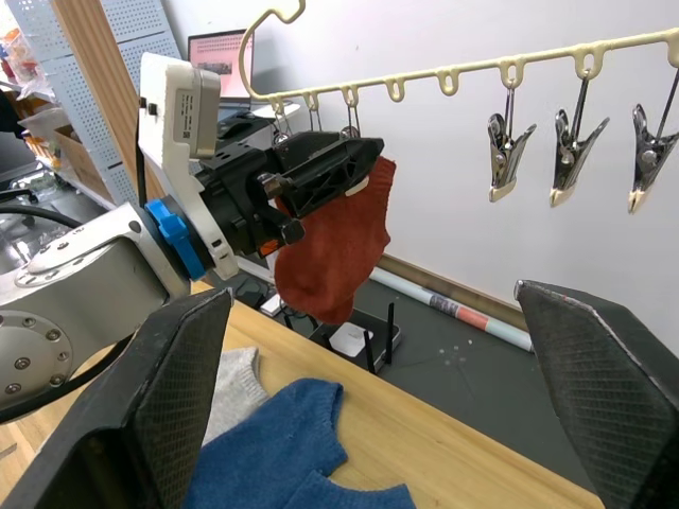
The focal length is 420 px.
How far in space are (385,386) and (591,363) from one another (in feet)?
1.03

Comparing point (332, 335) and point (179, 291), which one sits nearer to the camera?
point (179, 291)

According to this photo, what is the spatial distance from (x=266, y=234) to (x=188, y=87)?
8.8 centimetres

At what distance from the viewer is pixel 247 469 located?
320 millimetres

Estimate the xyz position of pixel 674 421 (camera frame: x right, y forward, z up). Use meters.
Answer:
(0.047, 0.057, -0.024)

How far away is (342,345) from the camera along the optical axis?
1079 mm

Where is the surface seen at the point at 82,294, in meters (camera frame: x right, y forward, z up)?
(-0.120, 0.191, -0.020)

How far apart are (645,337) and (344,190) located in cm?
20.3

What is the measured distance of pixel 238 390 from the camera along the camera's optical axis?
0.38m

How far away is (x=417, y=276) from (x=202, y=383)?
1298mm

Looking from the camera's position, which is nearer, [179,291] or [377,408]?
[179,291]

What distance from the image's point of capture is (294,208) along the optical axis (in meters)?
0.24

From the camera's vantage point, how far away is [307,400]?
365mm

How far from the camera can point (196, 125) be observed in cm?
19.2

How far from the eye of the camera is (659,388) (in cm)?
6.0

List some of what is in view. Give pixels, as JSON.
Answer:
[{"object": "rust red sock", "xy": [328, 243]}]

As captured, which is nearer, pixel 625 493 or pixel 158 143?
pixel 625 493

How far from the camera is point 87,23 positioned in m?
0.46
